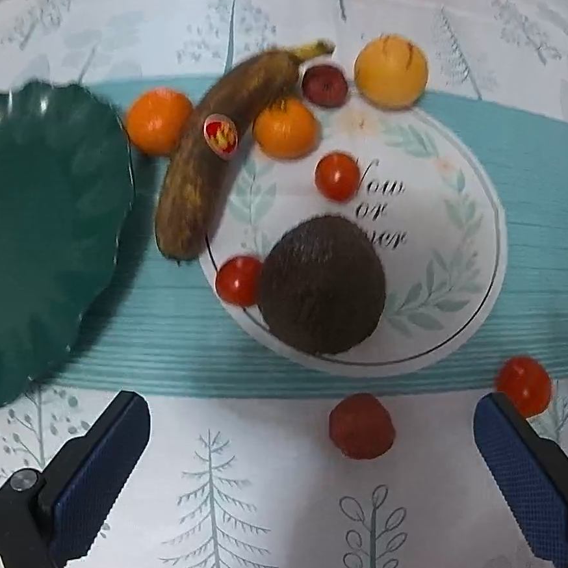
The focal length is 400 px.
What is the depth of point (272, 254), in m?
0.181
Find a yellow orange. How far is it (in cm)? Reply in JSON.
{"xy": [390, 70], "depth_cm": 23.3}
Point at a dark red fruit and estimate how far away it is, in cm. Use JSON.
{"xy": [323, 84], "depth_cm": 24.5}
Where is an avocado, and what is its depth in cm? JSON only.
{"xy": [323, 286], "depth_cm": 16.8}
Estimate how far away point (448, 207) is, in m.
0.251
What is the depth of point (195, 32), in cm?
28.5
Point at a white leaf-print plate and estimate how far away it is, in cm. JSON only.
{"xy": [440, 260], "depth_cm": 23.8}
